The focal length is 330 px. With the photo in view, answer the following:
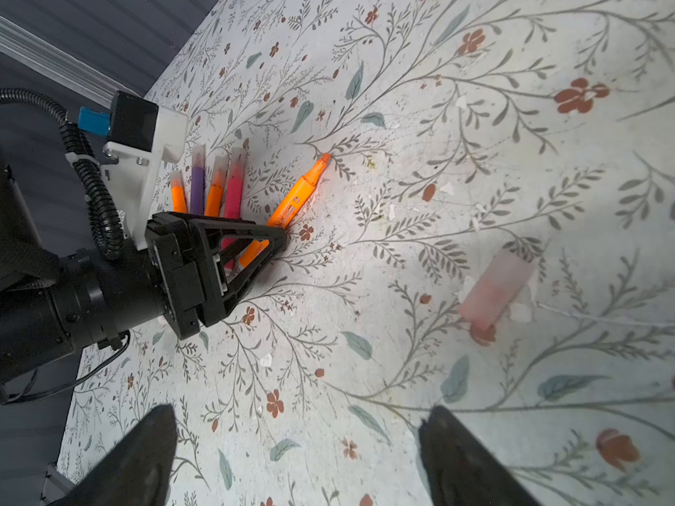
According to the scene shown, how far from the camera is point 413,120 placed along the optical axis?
0.746 feet

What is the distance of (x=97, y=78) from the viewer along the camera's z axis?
694 mm

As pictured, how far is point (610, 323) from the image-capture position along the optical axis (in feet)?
0.480

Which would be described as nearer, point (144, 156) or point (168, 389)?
point (144, 156)

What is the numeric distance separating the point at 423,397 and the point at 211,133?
0.397 meters

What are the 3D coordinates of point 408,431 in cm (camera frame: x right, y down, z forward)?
(3.6, 8.7, 18.4)

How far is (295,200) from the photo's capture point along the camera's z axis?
0.269m

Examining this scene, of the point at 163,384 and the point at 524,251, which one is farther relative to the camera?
the point at 163,384

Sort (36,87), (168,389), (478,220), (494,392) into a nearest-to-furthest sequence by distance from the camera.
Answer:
(494,392), (478,220), (168,389), (36,87)

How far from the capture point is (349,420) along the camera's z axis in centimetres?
20.6

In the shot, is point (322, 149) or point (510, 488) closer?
point (510, 488)

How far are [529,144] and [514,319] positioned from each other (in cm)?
8.3

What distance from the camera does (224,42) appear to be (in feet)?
1.564

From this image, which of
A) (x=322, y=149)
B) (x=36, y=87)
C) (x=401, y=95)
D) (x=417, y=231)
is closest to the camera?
(x=417, y=231)

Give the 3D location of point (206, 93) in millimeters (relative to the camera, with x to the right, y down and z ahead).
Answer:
(-199, -227, 473)

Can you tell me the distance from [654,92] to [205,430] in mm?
354

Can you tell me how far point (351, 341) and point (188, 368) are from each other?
0.669 feet

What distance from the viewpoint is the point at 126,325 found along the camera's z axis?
20.3cm

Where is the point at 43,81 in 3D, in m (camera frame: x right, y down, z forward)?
(-0.632, -0.345, 0.627)

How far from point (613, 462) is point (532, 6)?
21.0cm

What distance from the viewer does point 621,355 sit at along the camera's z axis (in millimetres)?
143

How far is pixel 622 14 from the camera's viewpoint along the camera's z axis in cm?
16.7
